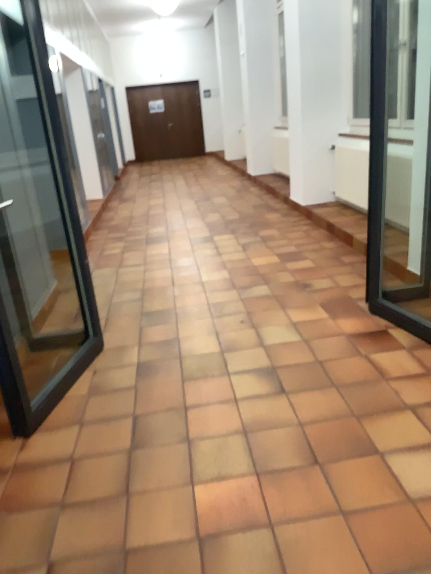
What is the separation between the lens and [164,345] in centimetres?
299

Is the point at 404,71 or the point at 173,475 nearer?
the point at 173,475

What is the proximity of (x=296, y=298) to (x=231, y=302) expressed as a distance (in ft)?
1.55

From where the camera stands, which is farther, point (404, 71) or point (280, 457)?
point (404, 71)

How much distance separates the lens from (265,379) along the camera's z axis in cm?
250

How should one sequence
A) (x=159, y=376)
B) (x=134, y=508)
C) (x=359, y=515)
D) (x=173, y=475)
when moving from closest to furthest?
(x=359, y=515), (x=134, y=508), (x=173, y=475), (x=159, y=376)

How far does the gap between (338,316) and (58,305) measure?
202cm

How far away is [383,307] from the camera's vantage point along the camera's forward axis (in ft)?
10.0

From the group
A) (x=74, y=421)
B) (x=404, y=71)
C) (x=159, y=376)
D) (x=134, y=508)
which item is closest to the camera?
(x=134, y=508)

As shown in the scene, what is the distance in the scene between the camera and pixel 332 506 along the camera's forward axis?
5.51ft

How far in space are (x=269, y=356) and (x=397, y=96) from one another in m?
2.97

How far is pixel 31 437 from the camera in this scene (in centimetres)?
221

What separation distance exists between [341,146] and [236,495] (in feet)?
13.4

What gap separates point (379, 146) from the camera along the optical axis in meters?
2.80

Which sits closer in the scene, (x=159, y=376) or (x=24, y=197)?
(x=159, y=376)

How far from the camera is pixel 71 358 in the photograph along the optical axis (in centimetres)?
272

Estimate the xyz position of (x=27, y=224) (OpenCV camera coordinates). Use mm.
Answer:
(-1167, -352, 3008)

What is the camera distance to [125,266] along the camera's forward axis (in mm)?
4516

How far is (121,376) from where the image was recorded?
2.66 metres

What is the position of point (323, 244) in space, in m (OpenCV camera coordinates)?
(1.05, -0.35, 4.66)

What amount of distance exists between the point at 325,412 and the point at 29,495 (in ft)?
4.20

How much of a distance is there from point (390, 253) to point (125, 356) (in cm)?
240

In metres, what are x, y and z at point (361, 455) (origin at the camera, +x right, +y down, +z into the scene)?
(0.58, 0.69, 1.90)
